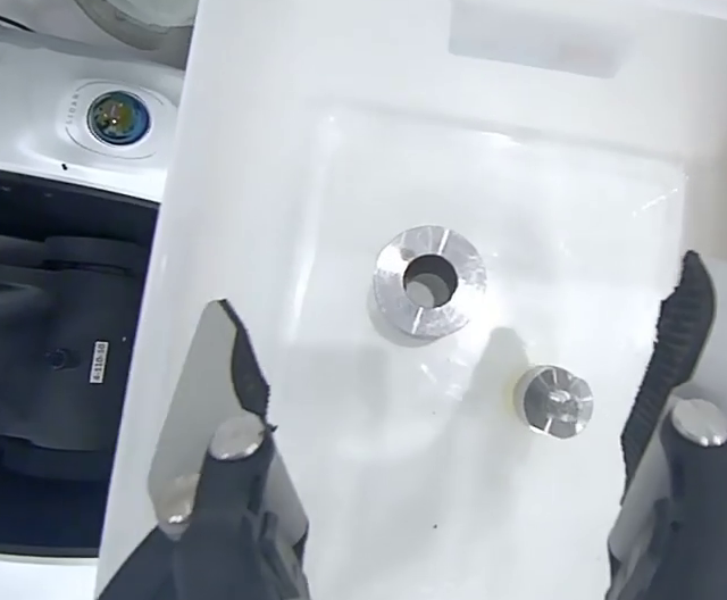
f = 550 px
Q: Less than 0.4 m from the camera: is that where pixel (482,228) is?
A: yep
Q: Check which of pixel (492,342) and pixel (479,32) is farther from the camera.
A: pixel (492,342)
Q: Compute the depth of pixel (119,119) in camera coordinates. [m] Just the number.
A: 0.477
